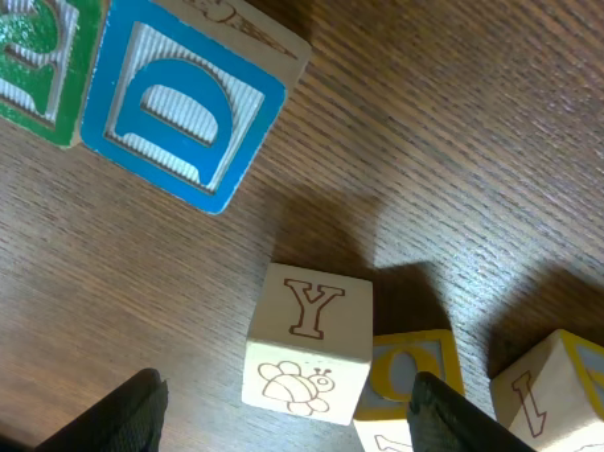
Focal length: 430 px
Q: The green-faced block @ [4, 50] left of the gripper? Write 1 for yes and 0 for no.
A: 1
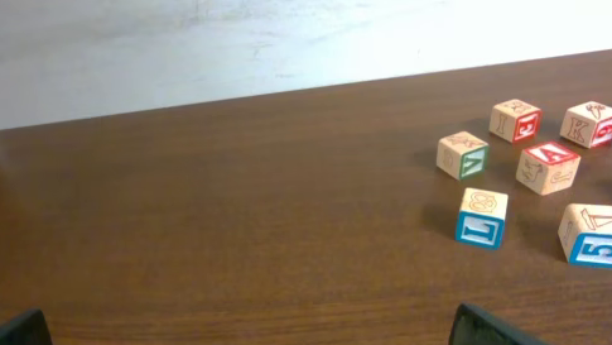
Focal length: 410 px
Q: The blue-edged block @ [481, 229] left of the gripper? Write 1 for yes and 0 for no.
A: 0
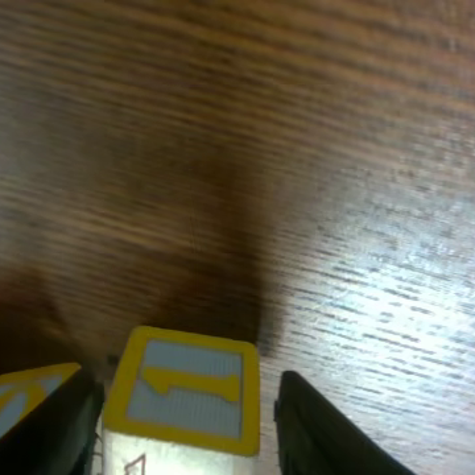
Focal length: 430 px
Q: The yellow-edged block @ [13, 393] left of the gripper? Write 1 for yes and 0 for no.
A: 1
